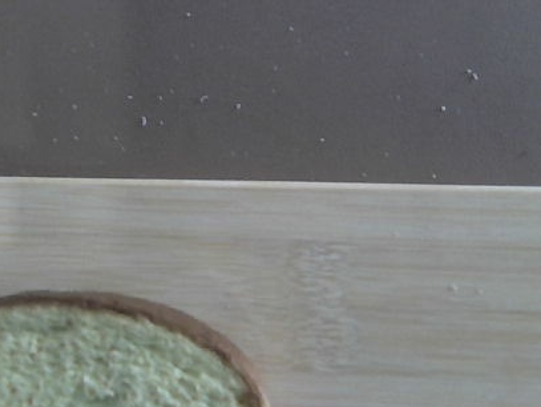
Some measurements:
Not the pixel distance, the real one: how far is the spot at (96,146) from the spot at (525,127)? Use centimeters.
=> 13.8 cm
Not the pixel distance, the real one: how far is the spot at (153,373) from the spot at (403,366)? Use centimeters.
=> 7.3 cm
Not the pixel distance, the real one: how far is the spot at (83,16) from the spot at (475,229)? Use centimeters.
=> 14.2 cm
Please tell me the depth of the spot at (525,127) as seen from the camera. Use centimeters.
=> 19.8 cm
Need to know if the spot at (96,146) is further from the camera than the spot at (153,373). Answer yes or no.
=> yes
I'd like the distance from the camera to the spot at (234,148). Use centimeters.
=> 20.0 cm
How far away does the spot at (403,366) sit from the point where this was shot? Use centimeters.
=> 18.5 cm
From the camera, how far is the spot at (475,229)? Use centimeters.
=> 18.4 cm
